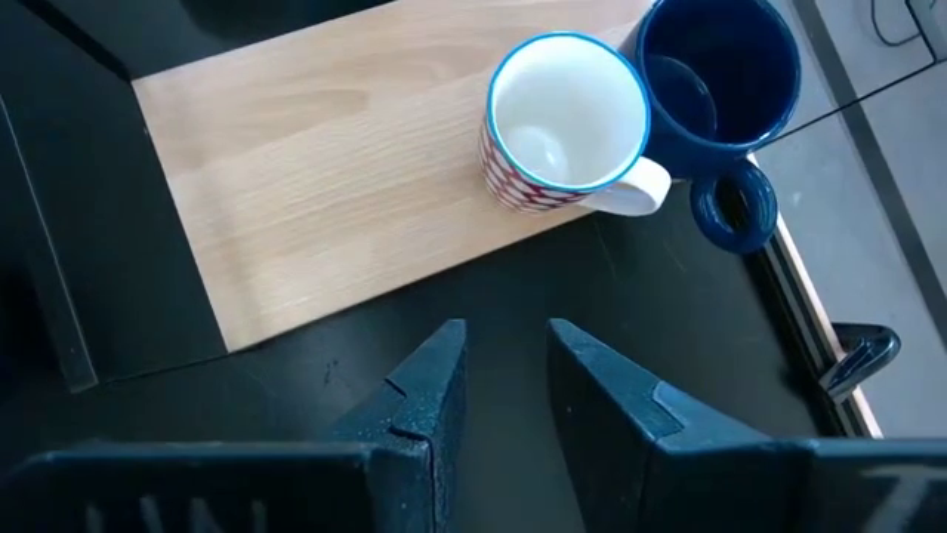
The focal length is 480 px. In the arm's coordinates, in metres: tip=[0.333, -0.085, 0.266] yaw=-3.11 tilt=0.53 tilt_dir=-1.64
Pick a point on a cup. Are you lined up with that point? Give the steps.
Cup: at (567, 117)
Going straight down, the gripper lands at: (468, 350)
Gap right in the picture: about 0.063 m
Gap up in the picture: about 0.149 m
Picture right, in the arm's axes = (cos(yaw), sin(yaw)) = (cos(-3.11), sin(-3.11)) = (-1.000, -0.032)
Picture up, in the arm's axes = (-sin(yaw), cos(yaw)) = (0.032, -1.000)
Move = gap right * picture right + gap up * picture up = 0.063 * (-1.000, -0.032) + 0.149 * (0.032, -1.000) = (-0.058, -0.151) m
Target = tip + move = (0.333, -0.085) + (-0.058, -0.151) = (0.275, -0.236) m
Length of the move = sqrt((-0.058)^2 + (-0.151)^2) = 0.162 m
Lined up (within 0.02 m)? 0.162 >= 0.02, so no
